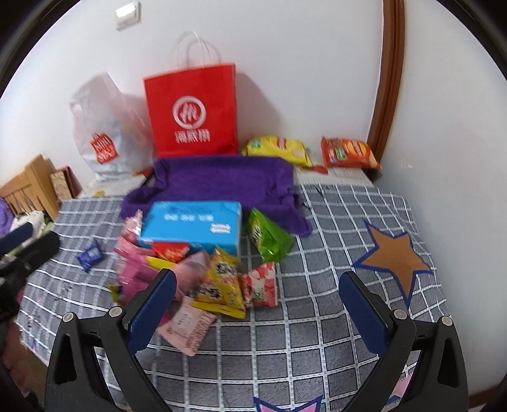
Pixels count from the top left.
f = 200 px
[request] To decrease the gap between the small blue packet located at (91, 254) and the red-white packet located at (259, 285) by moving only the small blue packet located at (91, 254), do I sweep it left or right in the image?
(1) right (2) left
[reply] 1
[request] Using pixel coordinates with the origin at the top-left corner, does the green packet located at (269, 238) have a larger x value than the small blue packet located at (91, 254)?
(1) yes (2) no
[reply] 1
